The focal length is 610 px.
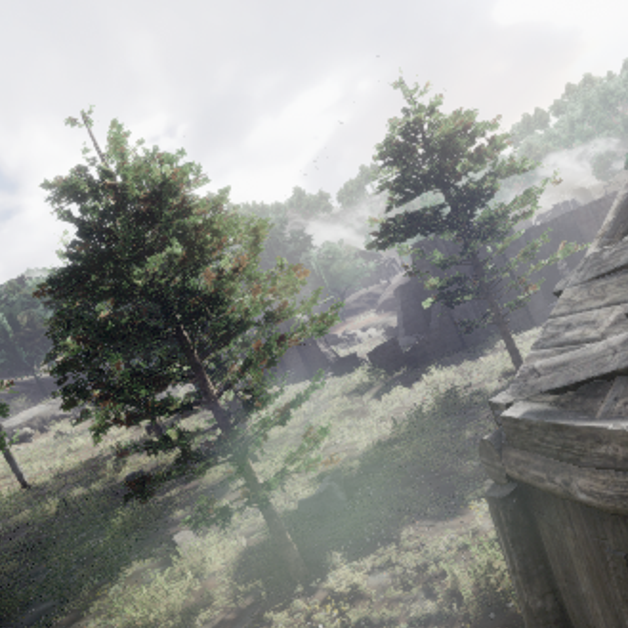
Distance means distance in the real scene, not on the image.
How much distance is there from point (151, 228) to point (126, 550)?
376 inches

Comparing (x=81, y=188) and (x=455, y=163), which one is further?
(x=455, y=163)

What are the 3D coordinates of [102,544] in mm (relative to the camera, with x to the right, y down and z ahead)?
(-6319, 6896, 17755)

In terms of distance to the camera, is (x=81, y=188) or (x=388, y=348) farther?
(x=388, y=348)

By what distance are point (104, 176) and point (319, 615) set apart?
8.53 metres

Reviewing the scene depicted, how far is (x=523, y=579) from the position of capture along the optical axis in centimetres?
695

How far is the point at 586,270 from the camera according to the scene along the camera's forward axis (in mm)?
7308

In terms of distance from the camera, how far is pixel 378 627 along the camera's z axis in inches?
380

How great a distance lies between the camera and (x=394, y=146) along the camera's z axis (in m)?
22.0

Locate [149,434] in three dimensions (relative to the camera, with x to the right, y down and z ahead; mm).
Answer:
(-9123, 6718, 33324)

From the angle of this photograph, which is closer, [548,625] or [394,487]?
[548,625]

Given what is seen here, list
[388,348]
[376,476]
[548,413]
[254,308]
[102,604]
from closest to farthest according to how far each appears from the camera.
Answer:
[548,413] → [254,308] → [102,604] → [376,476] → [388,348]

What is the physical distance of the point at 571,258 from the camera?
3788 centimetres

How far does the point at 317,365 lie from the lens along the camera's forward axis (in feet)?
124

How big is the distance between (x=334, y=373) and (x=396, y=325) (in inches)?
508

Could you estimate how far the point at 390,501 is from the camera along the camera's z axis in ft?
48.5

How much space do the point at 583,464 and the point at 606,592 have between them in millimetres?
1514

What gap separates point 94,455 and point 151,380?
2460cm

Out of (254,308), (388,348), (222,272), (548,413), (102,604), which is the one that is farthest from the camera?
(388,348)

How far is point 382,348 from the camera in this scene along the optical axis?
2971 centimetres

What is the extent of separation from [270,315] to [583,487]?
763 cm

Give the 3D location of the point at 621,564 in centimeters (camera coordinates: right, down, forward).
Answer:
(276, 227, 549)

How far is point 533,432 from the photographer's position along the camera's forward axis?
242 inches
